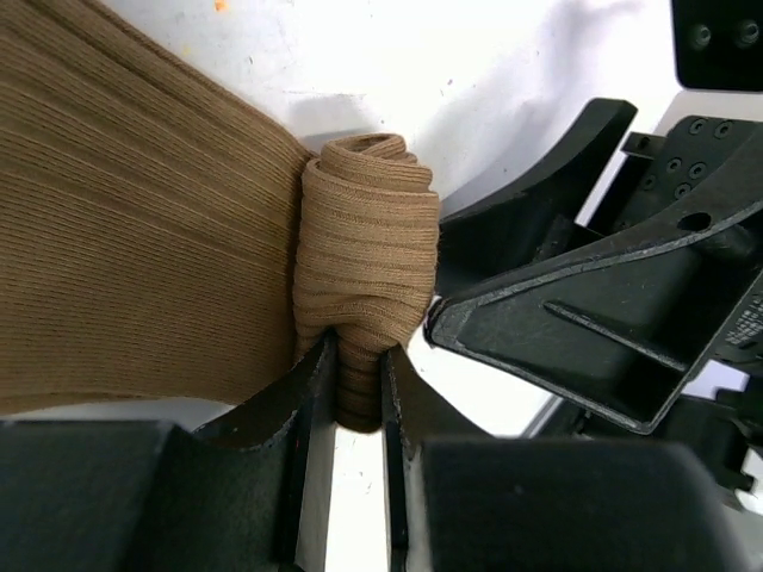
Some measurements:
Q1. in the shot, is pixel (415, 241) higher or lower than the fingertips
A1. Higher.

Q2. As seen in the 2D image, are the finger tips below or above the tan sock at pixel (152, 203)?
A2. Below.

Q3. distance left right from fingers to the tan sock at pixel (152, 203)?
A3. Left: 5 cm.

